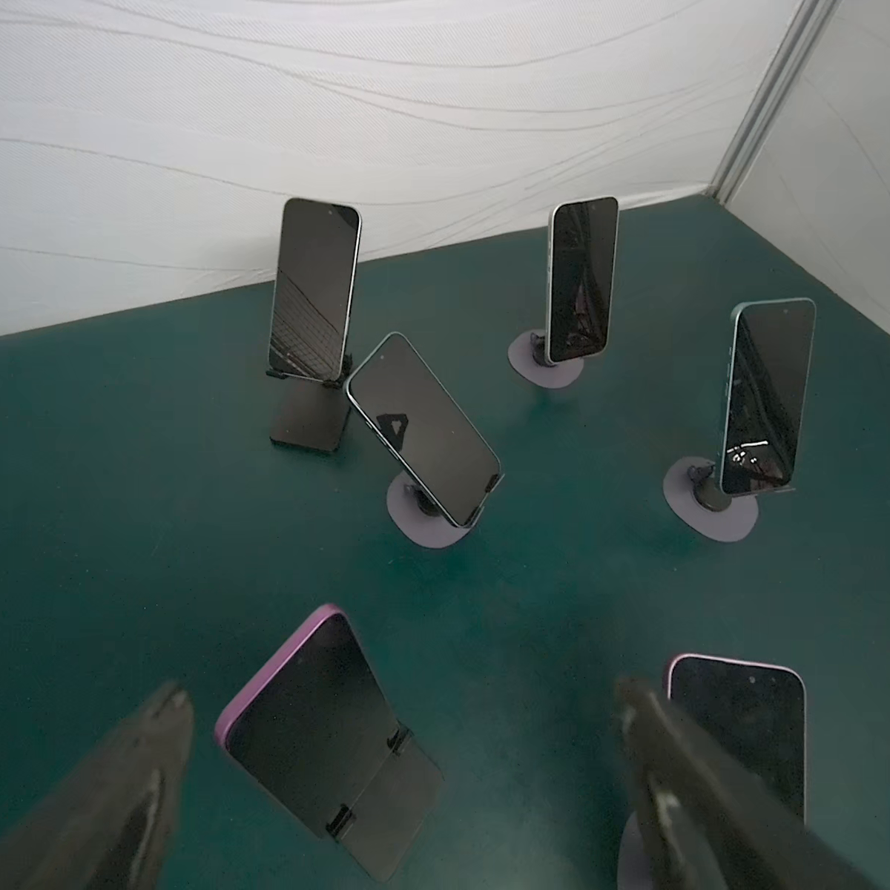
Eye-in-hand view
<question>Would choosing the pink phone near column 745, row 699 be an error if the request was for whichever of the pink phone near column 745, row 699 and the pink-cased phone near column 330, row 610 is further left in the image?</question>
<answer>yes</answer>
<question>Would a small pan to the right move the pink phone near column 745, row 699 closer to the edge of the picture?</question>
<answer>no</answer>
